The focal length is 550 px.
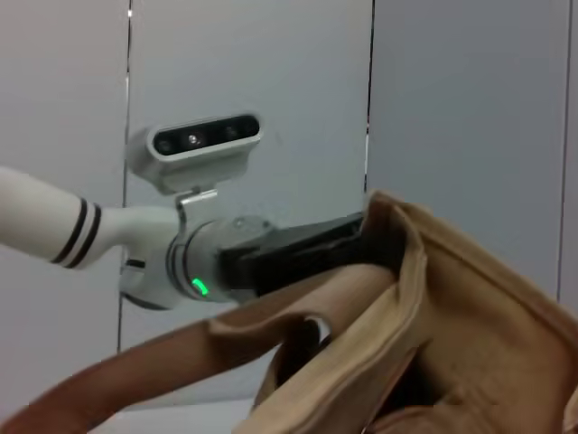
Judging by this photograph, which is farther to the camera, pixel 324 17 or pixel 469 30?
pixel 324 17

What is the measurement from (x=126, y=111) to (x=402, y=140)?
42.1 centimetres

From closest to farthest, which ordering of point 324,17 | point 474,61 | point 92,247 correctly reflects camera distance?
point 92,247
point 474,61
point 324,17

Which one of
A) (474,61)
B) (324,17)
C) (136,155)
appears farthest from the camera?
(324,17)

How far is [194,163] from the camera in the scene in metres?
0.349

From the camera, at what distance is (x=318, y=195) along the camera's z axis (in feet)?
3.039

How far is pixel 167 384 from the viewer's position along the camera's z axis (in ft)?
0.658

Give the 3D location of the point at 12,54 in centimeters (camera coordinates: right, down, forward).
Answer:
(-38.7, -22.3, 75.4)

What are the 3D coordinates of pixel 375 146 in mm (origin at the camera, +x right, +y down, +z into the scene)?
(136, -123, 929)

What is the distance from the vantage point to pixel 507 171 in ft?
2.195

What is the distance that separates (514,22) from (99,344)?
69.7 cm

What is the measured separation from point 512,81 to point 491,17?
9.4 cm

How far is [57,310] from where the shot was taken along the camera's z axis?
2.536 ft

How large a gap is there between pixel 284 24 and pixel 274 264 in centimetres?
73.4

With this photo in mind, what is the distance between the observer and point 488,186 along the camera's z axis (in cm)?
69.5

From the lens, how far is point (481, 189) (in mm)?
705

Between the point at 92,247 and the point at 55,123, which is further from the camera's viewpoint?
the point at 55,123

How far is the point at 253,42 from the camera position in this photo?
0.876 metres

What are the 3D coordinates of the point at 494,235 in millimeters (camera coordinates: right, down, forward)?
(247, 21, 682)

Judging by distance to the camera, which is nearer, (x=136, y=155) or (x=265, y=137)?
(x=136, y=155)

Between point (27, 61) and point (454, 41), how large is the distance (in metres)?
0.588

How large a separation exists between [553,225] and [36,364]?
0.689 meters

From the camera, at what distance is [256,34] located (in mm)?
877
